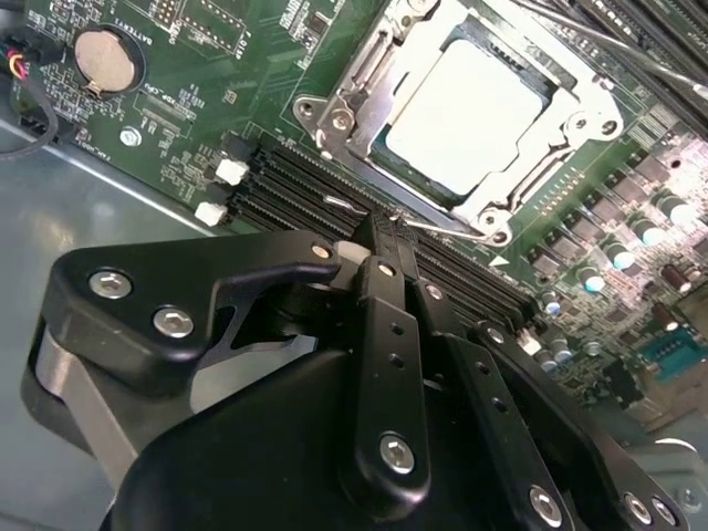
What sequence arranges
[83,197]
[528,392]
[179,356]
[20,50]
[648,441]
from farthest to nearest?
[648,441]
[83,197]
[20,50]
[528,392]
[179,356]

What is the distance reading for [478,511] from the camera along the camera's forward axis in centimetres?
6.7

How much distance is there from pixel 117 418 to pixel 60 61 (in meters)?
0.147

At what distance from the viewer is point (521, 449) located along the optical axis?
0.243ft

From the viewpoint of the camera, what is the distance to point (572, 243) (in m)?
0.176

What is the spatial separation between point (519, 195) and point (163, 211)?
0.141 m

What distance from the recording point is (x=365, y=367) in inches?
3.01

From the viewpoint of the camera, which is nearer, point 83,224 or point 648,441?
point 83,224

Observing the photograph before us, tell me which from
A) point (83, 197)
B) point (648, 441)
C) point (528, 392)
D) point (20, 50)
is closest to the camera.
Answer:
point (528, 392)

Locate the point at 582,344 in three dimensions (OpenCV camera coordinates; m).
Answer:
(0.114, 0.040, 0.216)

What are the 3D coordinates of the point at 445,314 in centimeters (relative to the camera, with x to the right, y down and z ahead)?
(2.5, 1.4, 11.6)

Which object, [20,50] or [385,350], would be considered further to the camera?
[20,50]

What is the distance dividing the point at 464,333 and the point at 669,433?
156mm

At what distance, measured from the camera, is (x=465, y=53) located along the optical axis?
138 millimetres

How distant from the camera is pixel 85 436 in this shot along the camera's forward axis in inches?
2.71

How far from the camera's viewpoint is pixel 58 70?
0.511 ft

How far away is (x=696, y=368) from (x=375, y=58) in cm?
19.9

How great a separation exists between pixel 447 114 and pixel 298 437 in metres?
0.120

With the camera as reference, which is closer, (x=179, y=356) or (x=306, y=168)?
(x=179, y=356)

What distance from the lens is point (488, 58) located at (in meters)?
0.138

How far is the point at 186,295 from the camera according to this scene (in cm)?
7.6

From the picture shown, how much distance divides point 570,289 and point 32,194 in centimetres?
22.1

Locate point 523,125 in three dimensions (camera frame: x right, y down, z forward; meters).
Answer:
(0.060, -0.048, 0.151)
